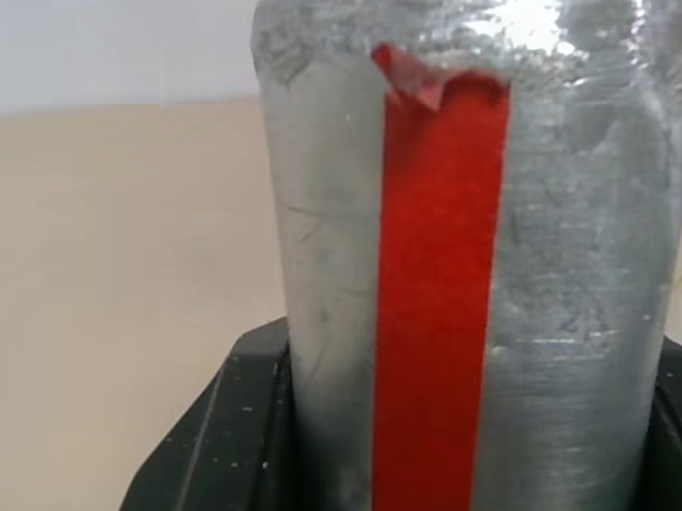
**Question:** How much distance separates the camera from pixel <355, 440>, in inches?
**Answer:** 2.5 in

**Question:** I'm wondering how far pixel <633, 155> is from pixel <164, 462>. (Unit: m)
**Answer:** 0.052 m

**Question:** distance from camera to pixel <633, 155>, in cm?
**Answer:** 5.7 cm

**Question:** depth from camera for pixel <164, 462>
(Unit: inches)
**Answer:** 2.5 in

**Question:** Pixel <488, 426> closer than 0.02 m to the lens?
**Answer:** no

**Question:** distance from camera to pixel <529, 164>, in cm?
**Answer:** 5.5 cm

